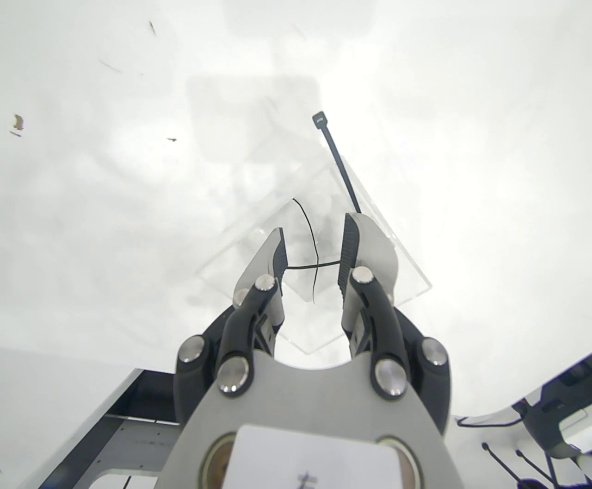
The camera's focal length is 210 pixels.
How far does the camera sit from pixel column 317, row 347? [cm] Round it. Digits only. 21
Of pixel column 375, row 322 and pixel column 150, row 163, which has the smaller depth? pixel column 375, row 322
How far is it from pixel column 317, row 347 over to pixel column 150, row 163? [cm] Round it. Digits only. 21
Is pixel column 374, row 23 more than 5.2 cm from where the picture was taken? yes
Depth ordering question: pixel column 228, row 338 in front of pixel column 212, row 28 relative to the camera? yes
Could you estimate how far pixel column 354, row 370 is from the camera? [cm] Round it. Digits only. 6
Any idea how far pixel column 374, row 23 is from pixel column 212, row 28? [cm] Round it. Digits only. 8
